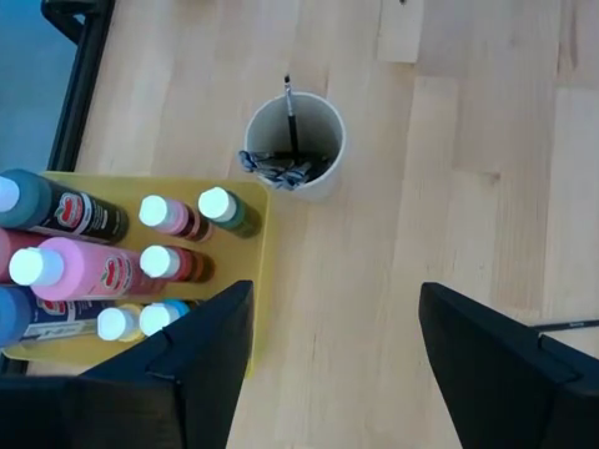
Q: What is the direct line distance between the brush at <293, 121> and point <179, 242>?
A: 19.0 cm
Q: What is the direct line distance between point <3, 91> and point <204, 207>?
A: 170.4 cm
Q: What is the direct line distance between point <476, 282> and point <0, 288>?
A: 41.6 cm
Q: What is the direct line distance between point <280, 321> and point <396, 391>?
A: 13.1 cm
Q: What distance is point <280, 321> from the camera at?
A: 41.4 cm
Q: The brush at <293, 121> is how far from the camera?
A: 35.4 cm
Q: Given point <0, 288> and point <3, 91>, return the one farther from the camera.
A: point <3, 91>
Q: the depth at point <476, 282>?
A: 39.2 cm
